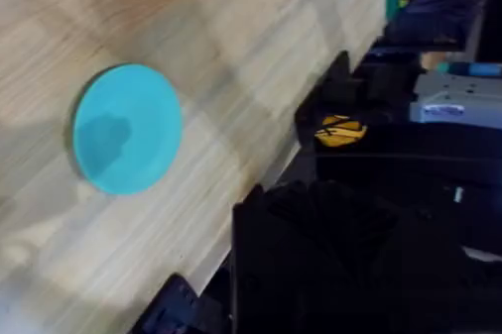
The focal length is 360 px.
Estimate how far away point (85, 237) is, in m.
0.314
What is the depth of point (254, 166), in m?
0.508
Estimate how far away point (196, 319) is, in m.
0.445
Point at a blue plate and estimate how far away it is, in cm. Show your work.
Location: (129, 122)
Opposite edges: (127, 64), (127, 193)
Size in the image = 193 - 64 = 129 px
Physical size ≈ 11.5 cm
Depth = focal length * physical size / size in the image = 360 * 11.5 / 129 = 32.1 cm
